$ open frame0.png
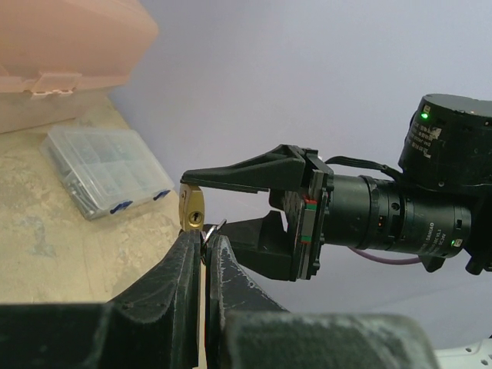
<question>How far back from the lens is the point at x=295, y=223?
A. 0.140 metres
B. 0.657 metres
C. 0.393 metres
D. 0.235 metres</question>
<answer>D.</answer>
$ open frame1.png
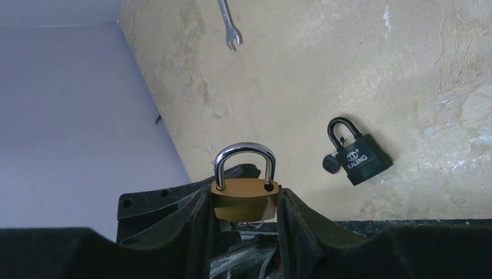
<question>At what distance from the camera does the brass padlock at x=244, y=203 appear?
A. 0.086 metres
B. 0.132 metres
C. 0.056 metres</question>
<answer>B.</answer>
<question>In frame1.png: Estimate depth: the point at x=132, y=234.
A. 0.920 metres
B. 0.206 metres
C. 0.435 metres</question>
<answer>B.</answer>
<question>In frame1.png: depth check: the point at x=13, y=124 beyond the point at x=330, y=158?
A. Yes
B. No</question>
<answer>A.</answer>
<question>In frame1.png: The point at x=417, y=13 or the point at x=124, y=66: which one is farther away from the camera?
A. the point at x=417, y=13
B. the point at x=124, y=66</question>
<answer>B.</answer>
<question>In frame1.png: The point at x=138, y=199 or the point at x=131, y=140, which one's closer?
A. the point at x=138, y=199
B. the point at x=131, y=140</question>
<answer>A.</answer>
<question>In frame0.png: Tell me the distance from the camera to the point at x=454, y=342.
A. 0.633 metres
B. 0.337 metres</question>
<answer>A.</answer>
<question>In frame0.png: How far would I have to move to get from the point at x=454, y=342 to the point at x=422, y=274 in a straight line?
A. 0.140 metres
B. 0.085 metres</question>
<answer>A.</answer>
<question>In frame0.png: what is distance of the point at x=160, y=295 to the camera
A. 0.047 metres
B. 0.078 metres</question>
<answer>B.</answer>
